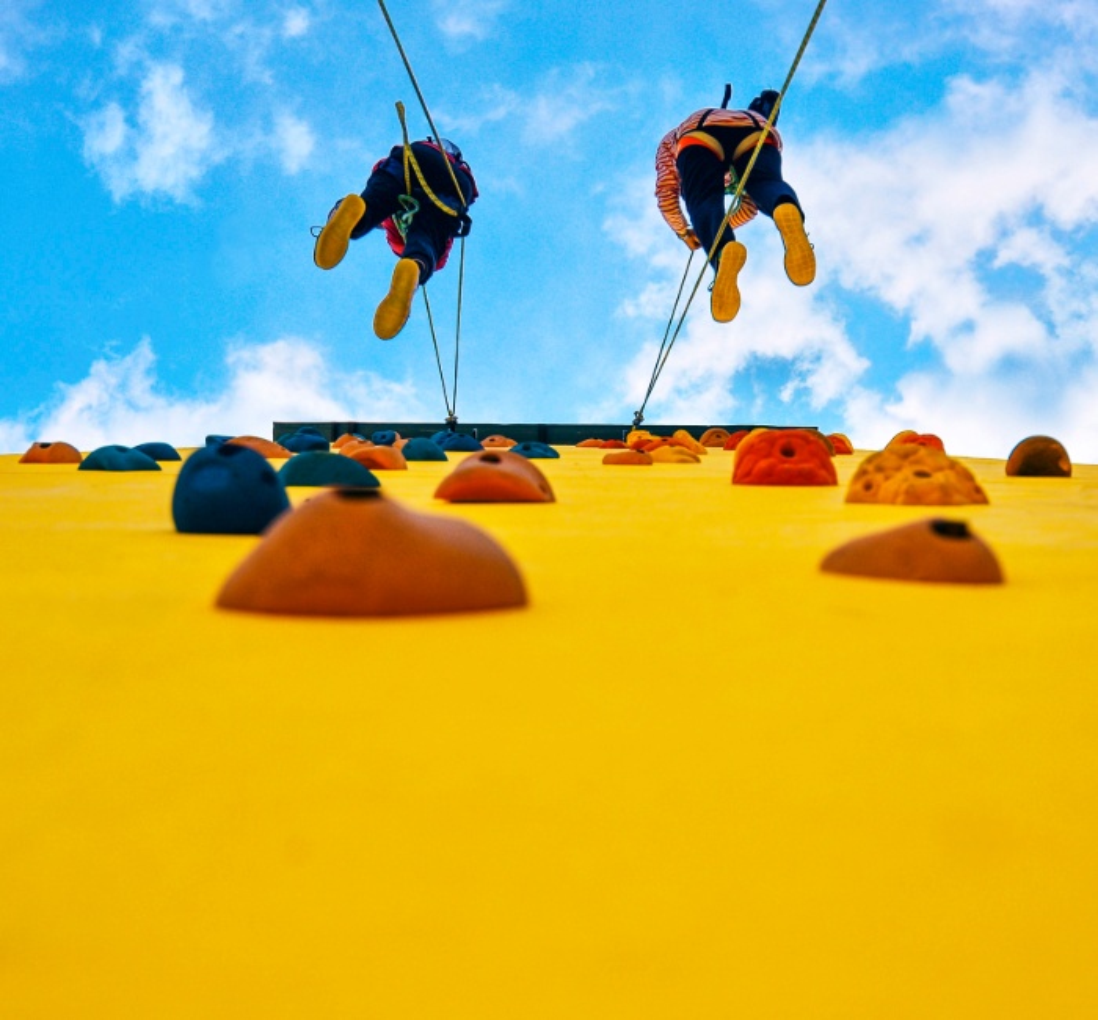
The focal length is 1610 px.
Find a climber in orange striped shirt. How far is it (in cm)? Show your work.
Location: (705, 193)
Edge pixels: (705, 110), (734, 317)
Apparent size = √((734 − 705)² + (317 − 110)²) = 209 px
True size ≈ 64.0 cm
Distance from the camera = focal length × true size / apparent size = 1610 × 64.0 / 209 = 493.0 cm
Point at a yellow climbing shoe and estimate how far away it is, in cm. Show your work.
Location: (796, 245)
Edge pixels: (785, 203), (807, 286)
Apparent size = √((807 − 785)² + (286 − 203)²) = 86 px
True size ≈ 23.6 cm
Distance from the camera = focal length × true size / apparent size = 1610 × 23.6 / 86 = 441.8 cm
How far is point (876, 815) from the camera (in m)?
1.42
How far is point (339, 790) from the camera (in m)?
1.44
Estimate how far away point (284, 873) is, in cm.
139.4
